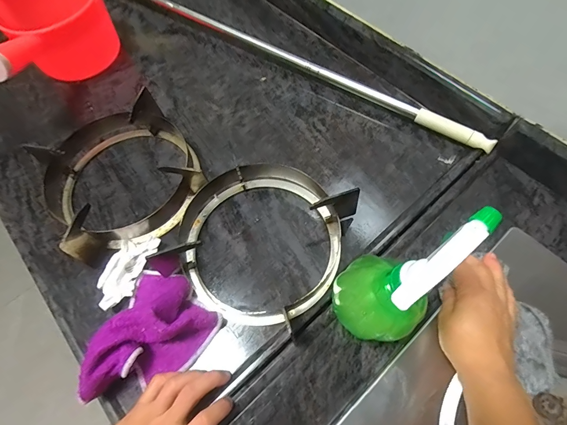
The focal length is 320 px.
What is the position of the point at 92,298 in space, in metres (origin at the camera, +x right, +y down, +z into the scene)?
(-0.236, 0.107, 0.401)

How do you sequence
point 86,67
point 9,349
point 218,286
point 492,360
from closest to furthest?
point 492,360 < point 218,286 < point 86,67 < point 9,349

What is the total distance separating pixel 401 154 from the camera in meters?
0.48

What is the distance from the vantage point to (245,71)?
56.7cm

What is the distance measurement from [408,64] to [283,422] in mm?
507

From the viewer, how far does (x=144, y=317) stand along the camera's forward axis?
33.9 centimetres

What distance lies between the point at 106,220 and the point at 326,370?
35.5cm

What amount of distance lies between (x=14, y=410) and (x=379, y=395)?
139.7cm

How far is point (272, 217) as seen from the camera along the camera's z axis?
44.5 cm

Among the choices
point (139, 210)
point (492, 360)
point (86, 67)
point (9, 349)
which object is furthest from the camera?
point (9, 349)

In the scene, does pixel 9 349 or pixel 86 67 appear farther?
pixel 9 349

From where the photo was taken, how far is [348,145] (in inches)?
19.34

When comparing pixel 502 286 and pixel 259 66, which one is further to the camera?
pixel 259 66

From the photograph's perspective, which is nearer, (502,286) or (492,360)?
(492,360)

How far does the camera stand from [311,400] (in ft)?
1.14

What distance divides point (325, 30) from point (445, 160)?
1.020 feet

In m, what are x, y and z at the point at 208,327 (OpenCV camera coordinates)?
(-0.086, 0.132, 0.373)

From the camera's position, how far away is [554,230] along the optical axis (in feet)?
1.38

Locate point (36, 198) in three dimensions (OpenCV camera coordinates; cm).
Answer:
(-35.9, -2.0, 47.2)

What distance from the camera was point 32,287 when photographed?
4.044ft

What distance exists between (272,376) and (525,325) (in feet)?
0.90

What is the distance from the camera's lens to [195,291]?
405mm

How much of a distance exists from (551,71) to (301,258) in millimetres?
376
